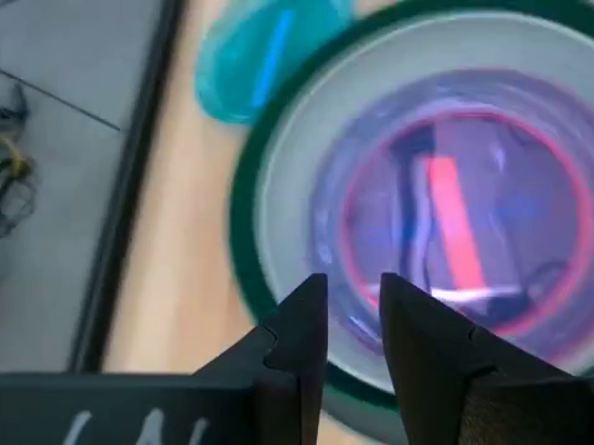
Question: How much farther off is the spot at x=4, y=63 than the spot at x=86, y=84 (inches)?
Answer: 21.6 inches

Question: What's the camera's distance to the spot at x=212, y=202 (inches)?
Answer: 13.0 inches

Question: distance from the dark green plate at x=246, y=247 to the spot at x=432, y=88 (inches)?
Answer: 5.6 inches

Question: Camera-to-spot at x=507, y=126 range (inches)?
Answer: 7.9 inches

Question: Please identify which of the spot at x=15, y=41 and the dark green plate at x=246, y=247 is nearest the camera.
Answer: the dark green plate at x=246, y=247

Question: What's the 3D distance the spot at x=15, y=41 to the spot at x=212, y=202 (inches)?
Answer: 133.7 inches

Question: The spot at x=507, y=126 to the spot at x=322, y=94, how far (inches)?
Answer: 4.1 inches

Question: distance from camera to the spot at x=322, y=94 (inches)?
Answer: 9.2 inches

